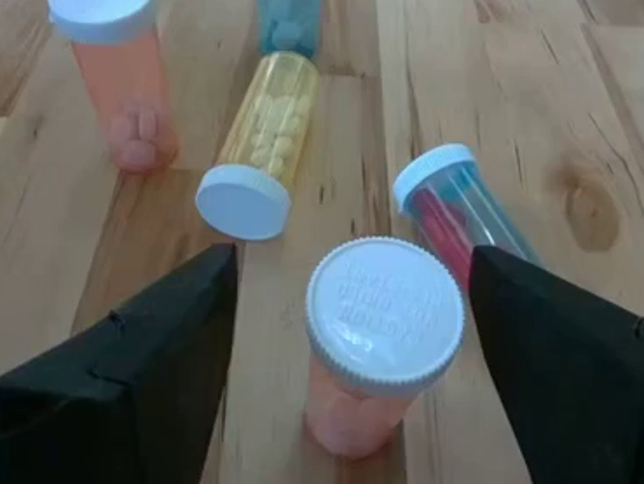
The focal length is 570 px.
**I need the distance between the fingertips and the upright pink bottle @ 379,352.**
2.4 cm

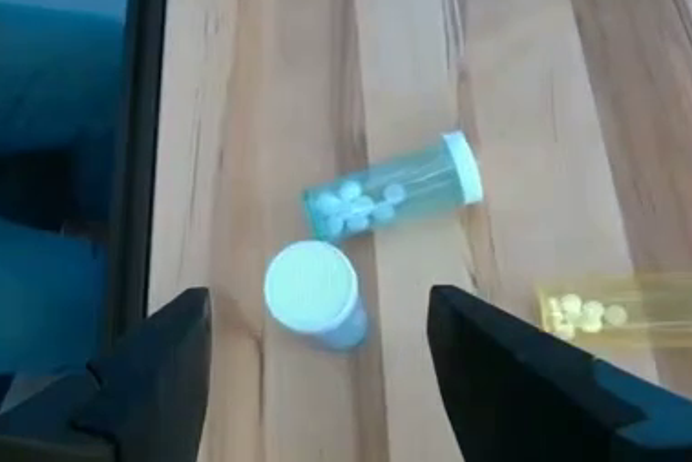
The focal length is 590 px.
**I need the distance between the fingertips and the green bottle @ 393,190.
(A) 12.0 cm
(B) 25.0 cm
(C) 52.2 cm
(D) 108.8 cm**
(A)

